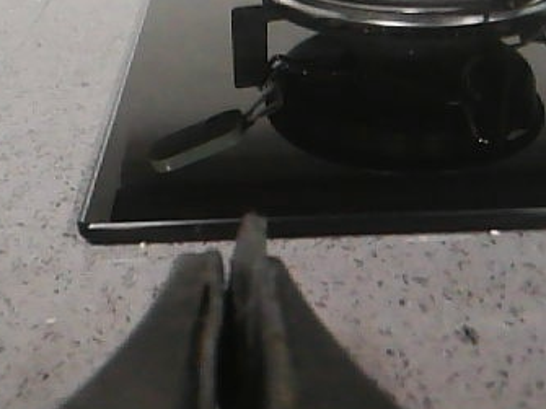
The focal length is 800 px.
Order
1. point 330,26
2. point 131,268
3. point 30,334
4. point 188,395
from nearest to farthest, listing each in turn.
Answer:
1. point 188,395
2. point 30,334
3. point 131,268
4. point 330,26

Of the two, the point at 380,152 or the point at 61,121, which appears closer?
the point at 380,152

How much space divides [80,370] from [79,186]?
0.089 m

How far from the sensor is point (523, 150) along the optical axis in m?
0.281

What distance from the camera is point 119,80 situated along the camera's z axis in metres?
0.349

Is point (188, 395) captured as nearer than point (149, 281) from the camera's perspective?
Yes

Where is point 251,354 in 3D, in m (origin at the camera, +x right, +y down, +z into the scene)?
(-0.003, 0.018, 0.101)

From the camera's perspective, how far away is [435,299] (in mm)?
222

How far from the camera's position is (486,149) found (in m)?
0.282

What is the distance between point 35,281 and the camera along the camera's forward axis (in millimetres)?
232

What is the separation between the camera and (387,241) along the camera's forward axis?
0.244 metres

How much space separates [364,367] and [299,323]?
0.107 metres

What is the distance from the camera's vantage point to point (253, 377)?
3.84 inches

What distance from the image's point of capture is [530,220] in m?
0.250

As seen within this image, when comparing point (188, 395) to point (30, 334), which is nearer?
point (188, 395)

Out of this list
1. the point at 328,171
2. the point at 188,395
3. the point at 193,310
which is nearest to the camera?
the point at 188,395

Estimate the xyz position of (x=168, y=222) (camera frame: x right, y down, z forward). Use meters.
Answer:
(-0.033, 0.006, 0.251)

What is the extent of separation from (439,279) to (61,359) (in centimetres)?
10.4

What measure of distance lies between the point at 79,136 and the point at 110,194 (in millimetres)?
51

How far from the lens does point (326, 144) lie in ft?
0.948

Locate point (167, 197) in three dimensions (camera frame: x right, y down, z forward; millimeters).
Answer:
(-35, -2, 263)

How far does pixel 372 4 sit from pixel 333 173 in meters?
0.136

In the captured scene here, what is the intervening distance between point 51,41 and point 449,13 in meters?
0.194
